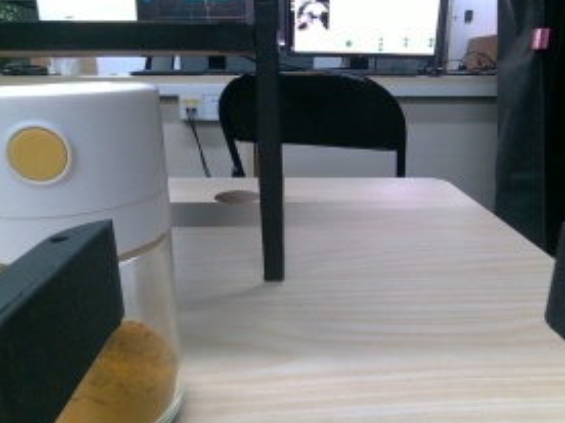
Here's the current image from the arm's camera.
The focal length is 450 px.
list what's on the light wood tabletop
Jar of orange-brown powder, black frame
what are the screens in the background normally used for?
They're used to display images and information from a computer.
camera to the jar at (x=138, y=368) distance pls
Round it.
approximately 15 cm
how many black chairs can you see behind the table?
There is one black chair behind the table.
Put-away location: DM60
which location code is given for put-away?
The put-away location is DM60.
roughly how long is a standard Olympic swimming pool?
An Olympic swimming pool is 50 metres long.
